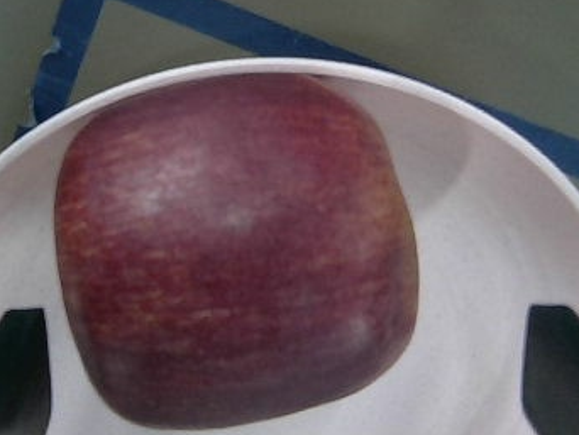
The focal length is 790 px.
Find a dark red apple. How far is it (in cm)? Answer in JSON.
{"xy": [237, 246], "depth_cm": 13.6}
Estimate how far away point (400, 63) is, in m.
0.204
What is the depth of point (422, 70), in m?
0.205
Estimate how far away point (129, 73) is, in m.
0.204
